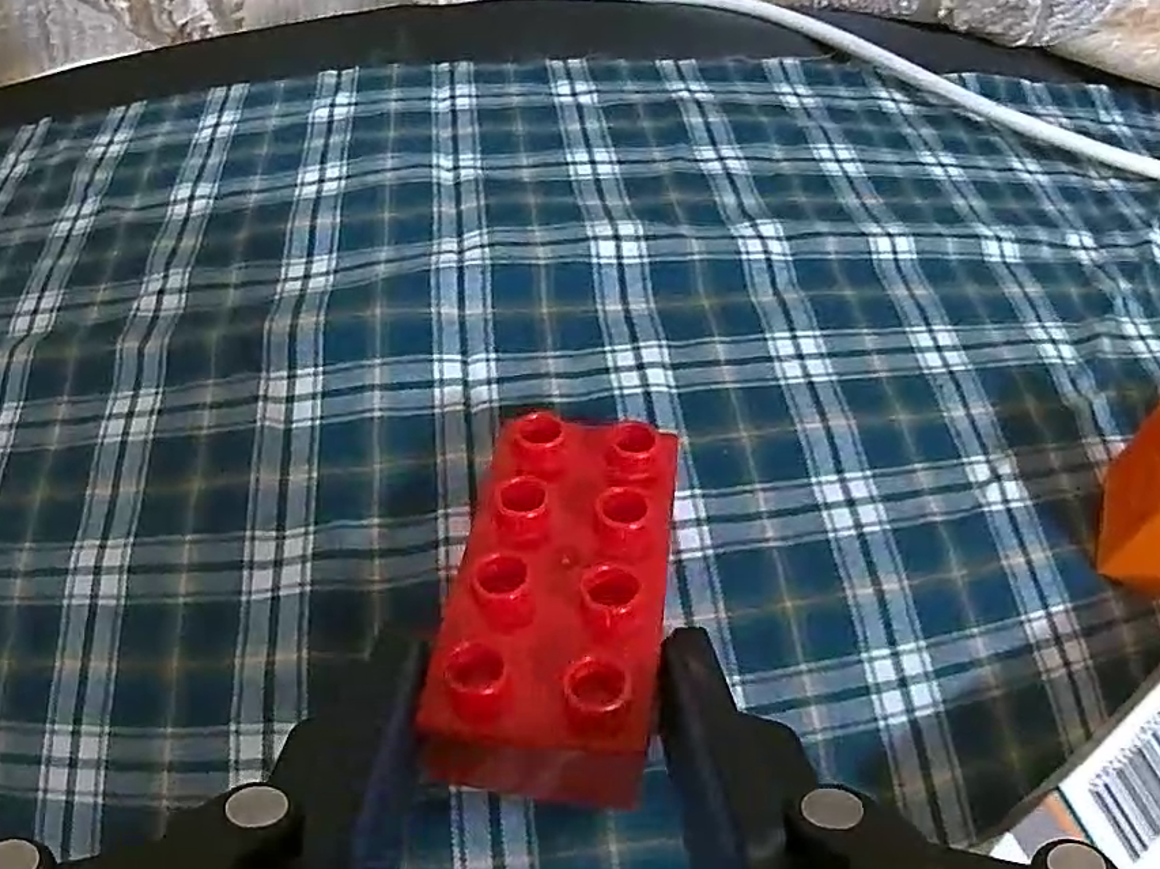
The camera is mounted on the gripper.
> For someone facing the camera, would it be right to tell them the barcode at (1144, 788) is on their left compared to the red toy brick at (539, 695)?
yes
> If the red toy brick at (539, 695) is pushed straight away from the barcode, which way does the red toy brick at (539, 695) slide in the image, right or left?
left
